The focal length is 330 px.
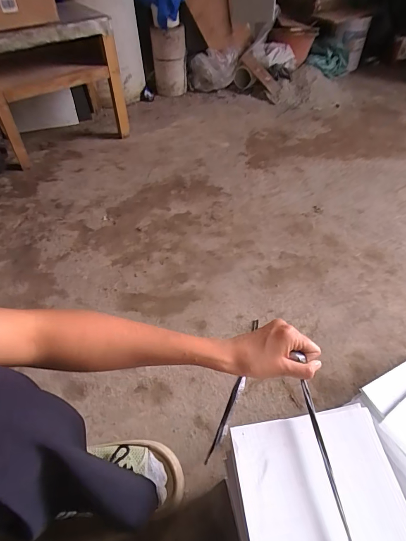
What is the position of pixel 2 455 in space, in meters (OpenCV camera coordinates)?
(-0.125, 0.115, 0.204)

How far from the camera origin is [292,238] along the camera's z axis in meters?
0.890

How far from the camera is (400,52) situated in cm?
170.9

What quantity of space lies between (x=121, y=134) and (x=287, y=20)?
3.375ft

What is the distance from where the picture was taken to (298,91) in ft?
4.921

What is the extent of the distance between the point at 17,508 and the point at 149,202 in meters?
0.885

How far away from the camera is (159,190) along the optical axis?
1.056m

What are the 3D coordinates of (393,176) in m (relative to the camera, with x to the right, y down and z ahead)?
(0.629, -0.310, 1.084)

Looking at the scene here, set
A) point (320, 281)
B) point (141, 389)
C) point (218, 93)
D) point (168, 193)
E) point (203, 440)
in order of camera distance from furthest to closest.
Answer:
point (218, 93) → point (168, 193) → point (320, 281) → point (141, 389) → point (203, 440)

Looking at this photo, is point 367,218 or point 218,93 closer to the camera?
point 367,218

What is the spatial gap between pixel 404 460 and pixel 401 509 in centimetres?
10.0

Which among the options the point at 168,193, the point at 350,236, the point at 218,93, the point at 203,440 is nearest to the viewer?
the point at 203,440

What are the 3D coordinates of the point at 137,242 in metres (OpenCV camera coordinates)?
(-0.178, -0.076, 0.898)

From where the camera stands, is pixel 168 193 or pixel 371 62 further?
pixel 371 62

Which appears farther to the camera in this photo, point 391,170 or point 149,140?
point 149,140

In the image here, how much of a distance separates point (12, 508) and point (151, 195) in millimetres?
920

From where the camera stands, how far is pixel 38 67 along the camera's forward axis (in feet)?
3.568

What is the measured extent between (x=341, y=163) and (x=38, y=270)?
1025mm

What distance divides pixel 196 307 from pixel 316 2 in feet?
5.247

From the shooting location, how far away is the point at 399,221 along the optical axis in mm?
923

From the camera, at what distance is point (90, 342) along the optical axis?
0.333 m

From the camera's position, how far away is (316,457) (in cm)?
33.5

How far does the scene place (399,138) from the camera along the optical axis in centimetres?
123.4
